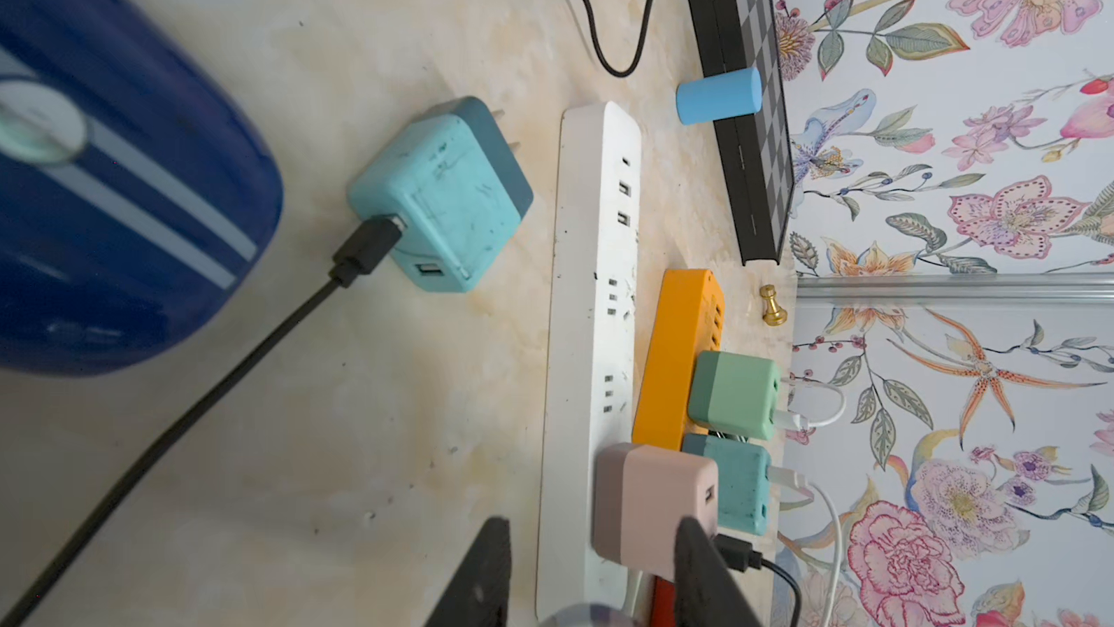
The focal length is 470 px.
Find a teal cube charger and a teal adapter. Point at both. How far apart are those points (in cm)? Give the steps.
Teal cube charger: at (733, 392), depth ≈ 27.2 cm
Teal adapter: at (444, 180), depth ≈ 13.3 cm
Offset across the image ≈ 15.1 cm
Depth offset = 27.2 − 13.3 = 13.9 cm
Total distance = √(offset across the image² + depth offset²) = √(15.1² + 13.9²) = 20.5 cm
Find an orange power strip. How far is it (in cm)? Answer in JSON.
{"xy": [687, 332], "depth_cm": 30.3}
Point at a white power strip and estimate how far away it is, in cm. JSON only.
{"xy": [589, 387], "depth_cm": 20.4}
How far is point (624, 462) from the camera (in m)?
0.193
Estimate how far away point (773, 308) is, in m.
0.597
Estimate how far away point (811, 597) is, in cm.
67.4
